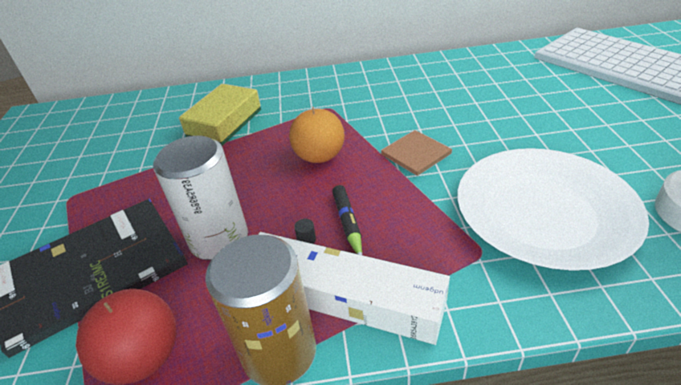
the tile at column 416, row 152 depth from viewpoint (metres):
0.595
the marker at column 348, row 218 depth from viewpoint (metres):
0.501
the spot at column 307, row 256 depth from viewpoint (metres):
0.438
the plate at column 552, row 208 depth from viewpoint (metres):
0.507
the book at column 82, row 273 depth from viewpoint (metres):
0.477
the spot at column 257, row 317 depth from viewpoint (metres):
0.311
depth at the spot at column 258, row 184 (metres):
0.584
